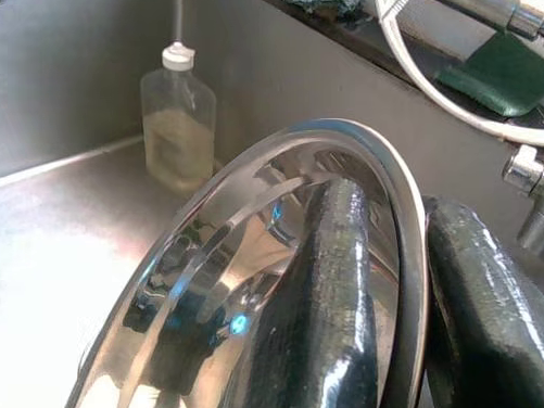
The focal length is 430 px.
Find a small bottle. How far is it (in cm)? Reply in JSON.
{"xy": [179, 105], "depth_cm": 44.4}
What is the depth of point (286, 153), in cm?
15.6
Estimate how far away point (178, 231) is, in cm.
18.0
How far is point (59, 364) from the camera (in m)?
0.351
